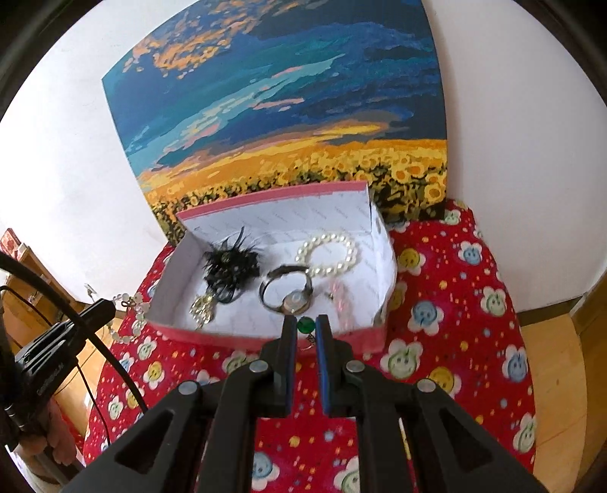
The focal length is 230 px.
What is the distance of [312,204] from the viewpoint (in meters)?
0.27

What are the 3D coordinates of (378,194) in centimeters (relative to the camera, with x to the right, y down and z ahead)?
(9.8, -9.1, 28.7)

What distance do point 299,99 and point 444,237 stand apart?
0.821 ft

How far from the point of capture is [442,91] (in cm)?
17.7

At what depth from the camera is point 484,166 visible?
252 mm

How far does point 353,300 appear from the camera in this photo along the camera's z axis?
0.24m

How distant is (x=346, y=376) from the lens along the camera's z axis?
0.248 feet

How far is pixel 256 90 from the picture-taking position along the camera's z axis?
219mm

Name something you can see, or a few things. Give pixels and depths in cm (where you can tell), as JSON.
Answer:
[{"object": "red cloth", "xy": [455, 303], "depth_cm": 20.1}, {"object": "watch", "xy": [288, 292], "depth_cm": 26.8}, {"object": "pearl bracelet", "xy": [330, 257]}, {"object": "pink box", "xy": [266, 341]}]

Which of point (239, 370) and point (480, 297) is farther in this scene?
point (480, 297)

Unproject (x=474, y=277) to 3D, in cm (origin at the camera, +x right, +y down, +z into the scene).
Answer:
(19.4, 1.6, 21.3)

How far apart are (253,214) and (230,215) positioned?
1.33 inches

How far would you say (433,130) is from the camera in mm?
213

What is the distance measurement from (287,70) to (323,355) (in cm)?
28.1

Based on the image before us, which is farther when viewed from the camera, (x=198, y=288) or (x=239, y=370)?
(x=198, y=288)

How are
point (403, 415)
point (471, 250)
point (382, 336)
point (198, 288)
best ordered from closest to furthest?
point (403, 415) < point (382, 336) < point (471, 250) < point (198, 288)

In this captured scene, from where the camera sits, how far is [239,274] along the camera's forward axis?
0.924 feet

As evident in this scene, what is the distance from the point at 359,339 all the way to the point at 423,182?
21.8 cm
